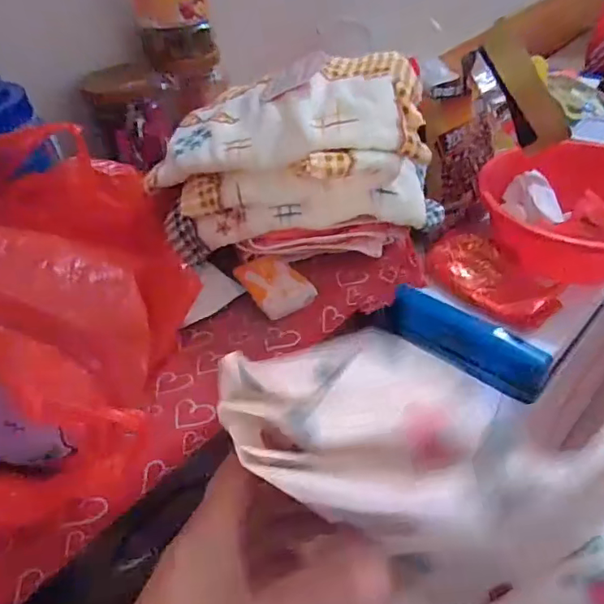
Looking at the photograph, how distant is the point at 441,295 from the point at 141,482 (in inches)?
21.26

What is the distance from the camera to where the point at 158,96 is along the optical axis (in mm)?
658

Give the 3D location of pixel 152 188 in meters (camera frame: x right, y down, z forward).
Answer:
(-0.151, -0.114, 0.516)

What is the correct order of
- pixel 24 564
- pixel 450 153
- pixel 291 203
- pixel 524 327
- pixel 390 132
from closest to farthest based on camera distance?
pixel 24 564
pixel 390 132
pixel 291 203
pixel 524 327
pixel 450 153

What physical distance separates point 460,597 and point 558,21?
1.960m

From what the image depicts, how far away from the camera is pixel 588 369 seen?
116.4 cm

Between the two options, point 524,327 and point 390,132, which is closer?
point 390,132

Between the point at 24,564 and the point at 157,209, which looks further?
the point at 157,209

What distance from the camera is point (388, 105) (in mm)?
456

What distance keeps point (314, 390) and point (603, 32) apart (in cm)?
166.1

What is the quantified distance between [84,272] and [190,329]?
0.124 meters

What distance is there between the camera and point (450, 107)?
0.792 metres

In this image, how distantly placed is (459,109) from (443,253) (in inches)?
8.62

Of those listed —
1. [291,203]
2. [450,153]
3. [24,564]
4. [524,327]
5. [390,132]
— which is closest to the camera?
[24,564]

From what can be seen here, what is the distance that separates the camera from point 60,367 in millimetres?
308

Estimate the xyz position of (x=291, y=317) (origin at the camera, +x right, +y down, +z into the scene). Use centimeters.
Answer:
(-1.1, 1.6, 50.7)

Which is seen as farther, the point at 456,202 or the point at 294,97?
the point at 456,202

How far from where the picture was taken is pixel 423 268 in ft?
2.768

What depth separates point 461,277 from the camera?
0.806m

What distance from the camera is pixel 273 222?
51.1 centimetres

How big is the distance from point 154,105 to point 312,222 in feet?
0.976

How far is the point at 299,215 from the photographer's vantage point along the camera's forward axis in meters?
0.512

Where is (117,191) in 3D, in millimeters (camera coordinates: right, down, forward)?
(-182, -108, 504)
